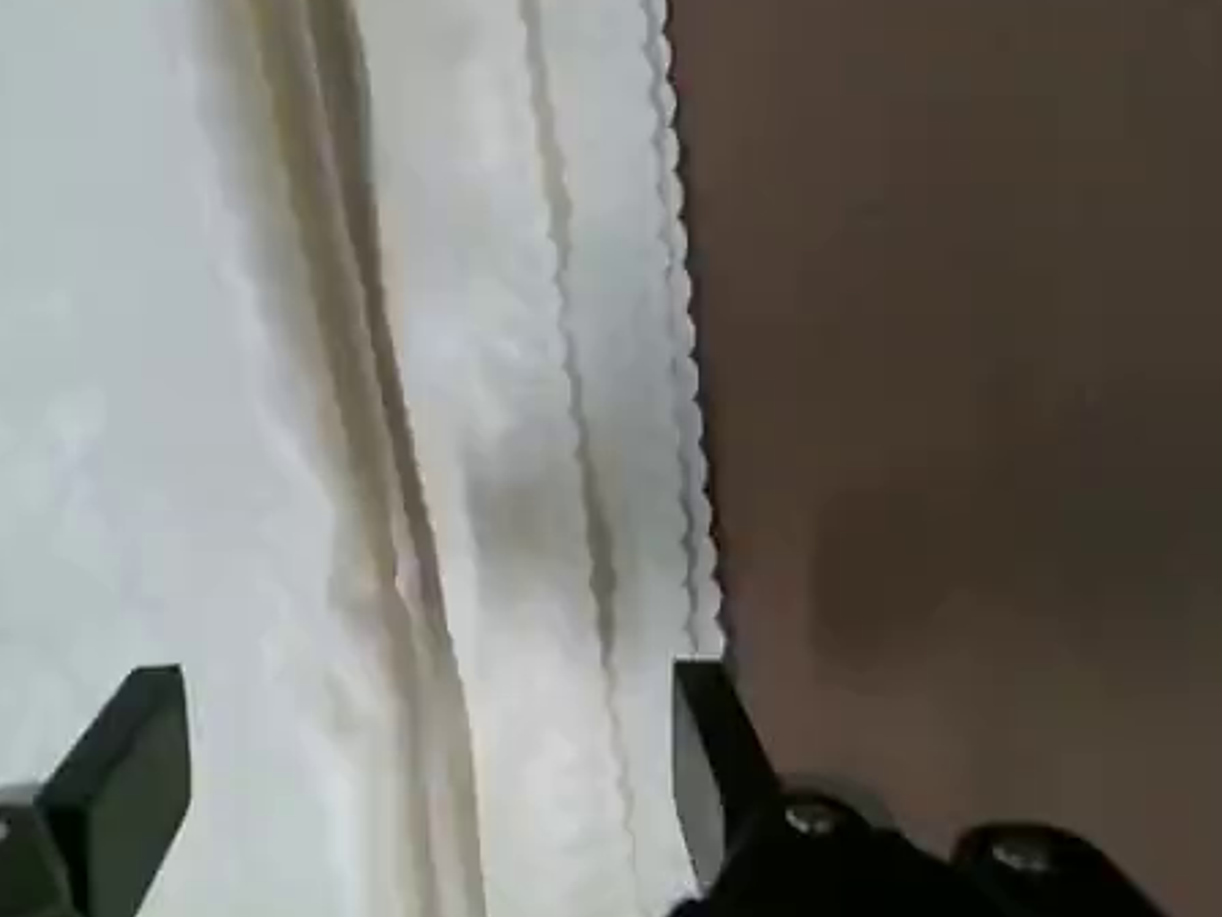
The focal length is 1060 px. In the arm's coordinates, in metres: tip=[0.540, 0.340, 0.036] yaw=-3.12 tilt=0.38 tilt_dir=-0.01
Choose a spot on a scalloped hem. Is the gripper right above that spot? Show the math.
Scalloped hem: at (669, 206)
Going straight down, the gripper lands at: (510, 614)
Gap right in the picture ≈ 0.028 m
Gap up in the picture ≈ 0.070 m
Picture right, in the arm's axes = (cos(yaw), sin(yaw)) = (cos(-3.12), sin(-3.12)) = (-1.000, -0.022)
Picture up, in the arm's axes = (-sin(yaw), cos(yaw)) = (0.022, -1.000)
Move = gap right × picture right + gap up × picture up = 0.028 × (-1.000, -0.022) + 0.070 × (0.022, -1.000) = (-0.026, -0.071) m
Goal = tip + move = (0.540, 0.340) + (-0.026, -0.071) = (0.514, 0.269) m
Distance to move = √((-0.026)² + (-0.071)²) = 0.076 m
Lined up (within 0.02 m)? 0.076 ≥ 0.02, so no
